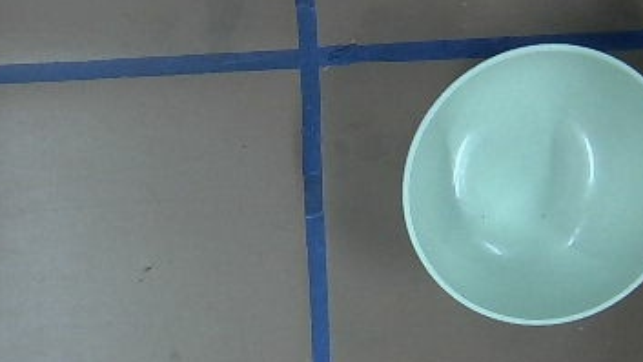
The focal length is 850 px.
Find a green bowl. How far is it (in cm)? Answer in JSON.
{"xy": [543, 193], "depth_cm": 45.2}
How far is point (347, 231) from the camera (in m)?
0.46
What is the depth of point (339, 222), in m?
0.46
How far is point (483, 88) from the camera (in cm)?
42.9
